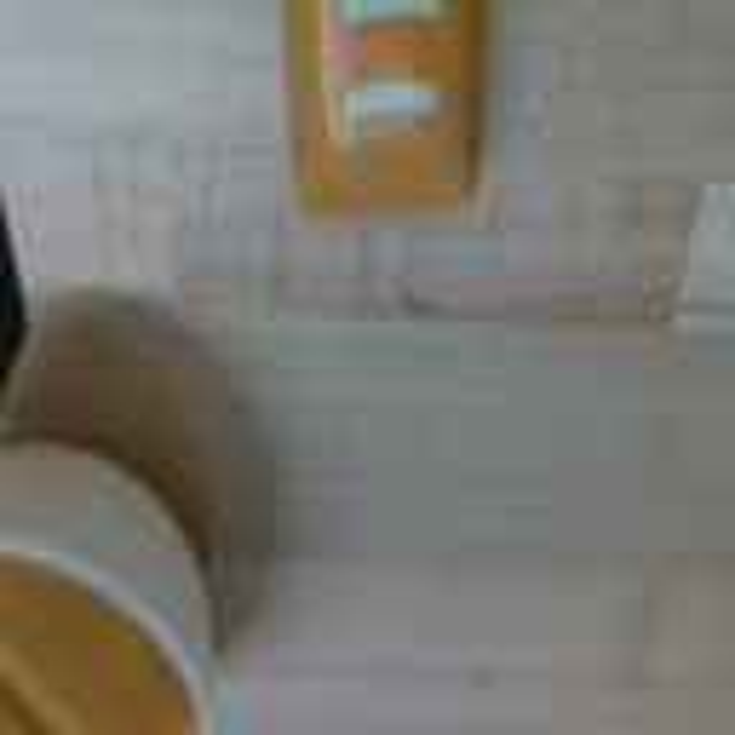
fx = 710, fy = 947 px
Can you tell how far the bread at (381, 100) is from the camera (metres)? It's roughly 0.150 metres from the lens.
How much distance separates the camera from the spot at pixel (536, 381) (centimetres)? Estimated at 21.1 centimetres.
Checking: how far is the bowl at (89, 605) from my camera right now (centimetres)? Its depth is about 19.6 centimetres.
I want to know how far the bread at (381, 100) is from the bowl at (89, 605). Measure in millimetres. About 130 millimetres.
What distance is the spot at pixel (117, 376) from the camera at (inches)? Roughly 8.2 inches.
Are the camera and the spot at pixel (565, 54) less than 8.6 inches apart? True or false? True.
